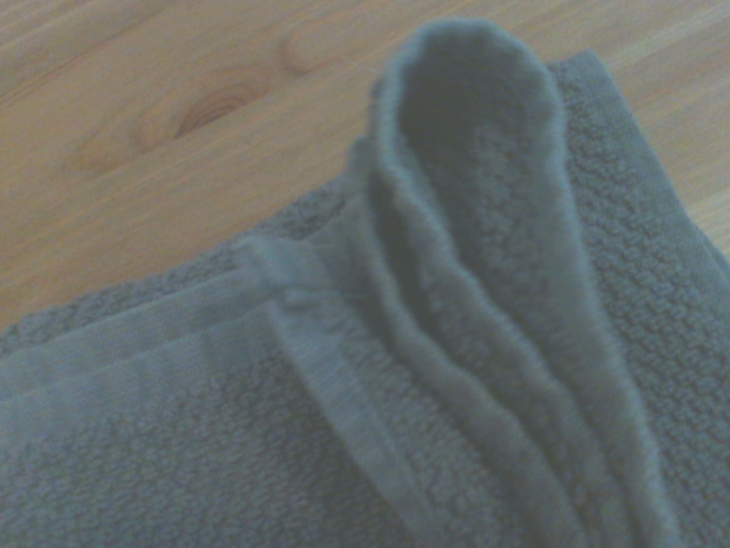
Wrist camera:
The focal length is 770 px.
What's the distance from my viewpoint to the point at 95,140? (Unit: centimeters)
about 25.6cm

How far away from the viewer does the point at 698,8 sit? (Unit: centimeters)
about 23.9cm

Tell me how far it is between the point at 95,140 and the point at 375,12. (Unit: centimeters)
about 10.1cm

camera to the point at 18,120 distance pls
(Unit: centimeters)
about 26.2cm

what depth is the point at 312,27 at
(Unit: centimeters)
about 25.6cm

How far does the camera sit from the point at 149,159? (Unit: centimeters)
about 25.1cm

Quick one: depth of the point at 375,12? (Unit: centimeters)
about 25.4cm

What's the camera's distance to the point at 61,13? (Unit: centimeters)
about 27.2cm

